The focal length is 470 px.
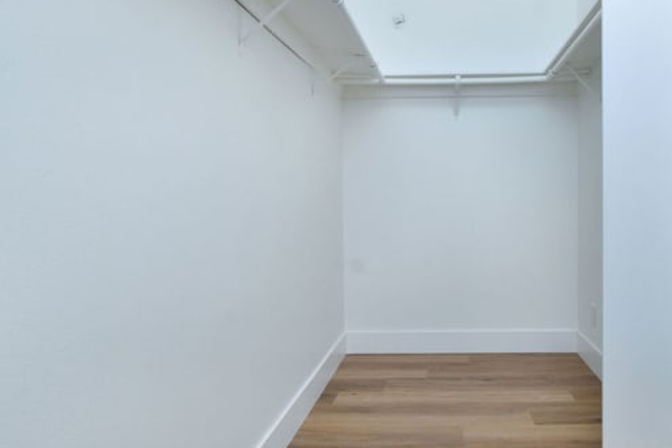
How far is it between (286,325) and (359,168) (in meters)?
1.75

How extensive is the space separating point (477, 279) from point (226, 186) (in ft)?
8.05

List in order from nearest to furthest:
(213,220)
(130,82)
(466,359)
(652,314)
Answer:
1. (130,82)
2. (213,220)
3. (652,314)
4. (466,359)

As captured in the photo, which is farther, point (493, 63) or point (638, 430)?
point (493, 63)

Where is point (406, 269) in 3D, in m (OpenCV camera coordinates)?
(0.56, 0.36, 3.66)

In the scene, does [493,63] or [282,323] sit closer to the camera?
[282,323]

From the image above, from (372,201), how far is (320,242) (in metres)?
0.84

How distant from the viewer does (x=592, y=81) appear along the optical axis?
123 inches

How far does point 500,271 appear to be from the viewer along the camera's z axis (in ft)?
11.6

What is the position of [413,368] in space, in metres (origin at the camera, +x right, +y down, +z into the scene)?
(0.56, 1.04, 3.33)

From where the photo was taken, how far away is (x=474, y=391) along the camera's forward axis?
9.34 feet

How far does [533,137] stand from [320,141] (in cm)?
167

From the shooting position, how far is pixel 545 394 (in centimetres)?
274

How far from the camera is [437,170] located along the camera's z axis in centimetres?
362

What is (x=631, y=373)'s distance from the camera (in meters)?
1.91

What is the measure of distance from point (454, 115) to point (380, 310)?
162 centimetres

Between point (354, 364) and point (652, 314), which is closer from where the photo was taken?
point (652, 314)

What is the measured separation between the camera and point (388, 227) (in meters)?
3.67

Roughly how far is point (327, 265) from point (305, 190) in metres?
0.69

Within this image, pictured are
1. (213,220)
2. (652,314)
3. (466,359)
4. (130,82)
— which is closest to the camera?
(130,82)

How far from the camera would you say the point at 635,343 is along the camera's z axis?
6.26 feet

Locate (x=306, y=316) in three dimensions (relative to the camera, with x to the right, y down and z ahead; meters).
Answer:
(-0.16, 0.52, 2.65)

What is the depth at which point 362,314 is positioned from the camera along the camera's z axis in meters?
3.70
